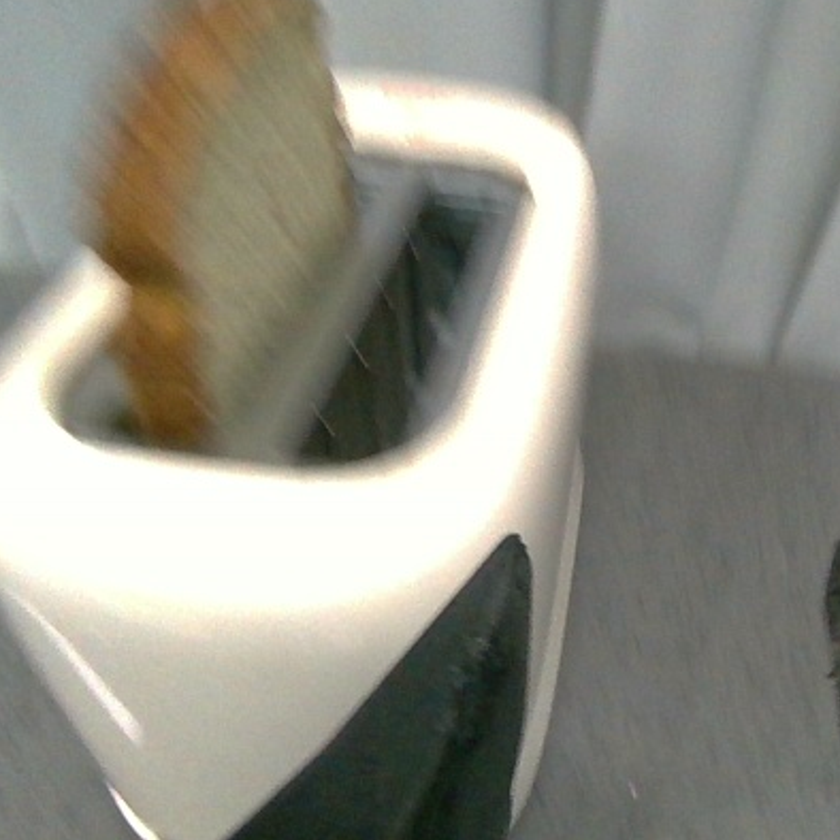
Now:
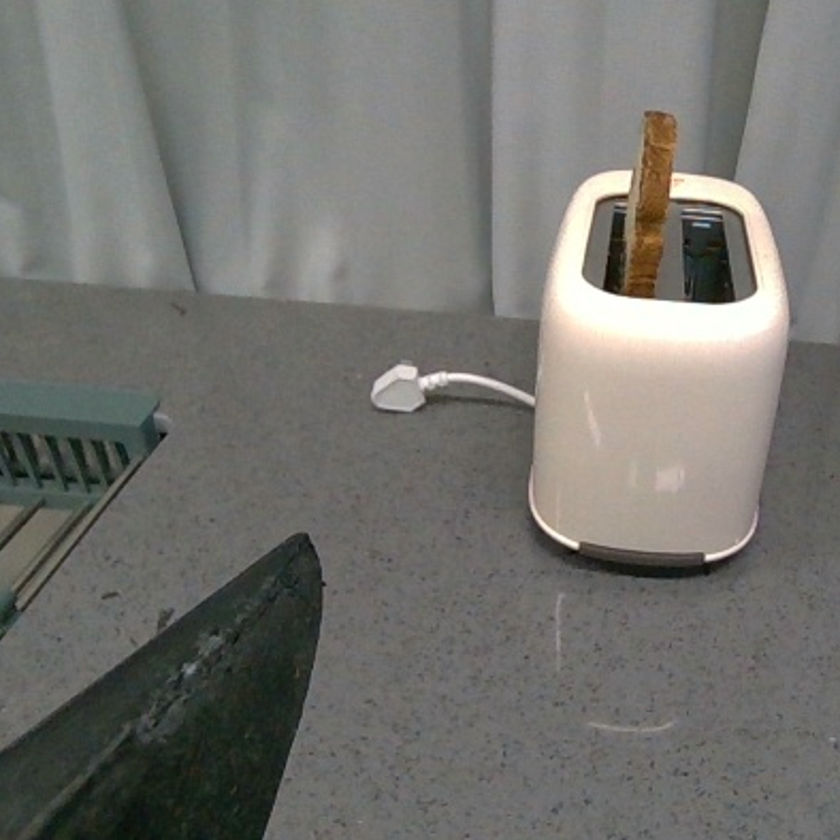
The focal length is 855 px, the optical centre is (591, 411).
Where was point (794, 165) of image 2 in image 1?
[688, 89]
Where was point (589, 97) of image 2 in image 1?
out of view
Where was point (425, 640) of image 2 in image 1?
out of view
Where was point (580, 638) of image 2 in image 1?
out of view
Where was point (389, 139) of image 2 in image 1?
[34, 17]
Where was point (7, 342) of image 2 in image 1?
out of view
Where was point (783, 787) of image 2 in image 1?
out of view
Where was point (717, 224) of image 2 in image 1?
[480, 216]
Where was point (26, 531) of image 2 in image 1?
out of view
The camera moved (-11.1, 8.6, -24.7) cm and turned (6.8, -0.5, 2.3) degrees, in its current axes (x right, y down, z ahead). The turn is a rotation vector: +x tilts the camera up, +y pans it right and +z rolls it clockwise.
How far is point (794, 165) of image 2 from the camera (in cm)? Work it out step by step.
Same point in image 1: (688, 89)
Lens distortion: small
Corrected for the turn = (688, 89) rotated by (-6.8, 0.5, -2.3) degrees = (681, 197)
Shift in x = 681 - 794 = -113 px
Pixels from centre = 681 - 591 = 90 px
Depth = (focal length * move right - pixels from centre * move ahead) / shift = (855 * (-11.1) - 90 * (-24.7)) / (-113) = (-9490.5 - (-2223)) / (-113) = -7267.5 / (-113) = 64.3 cm
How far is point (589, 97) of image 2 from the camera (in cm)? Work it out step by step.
Same point in image 1: out of view, so can't triangulate
Estimated depth ~ 63.6 cm
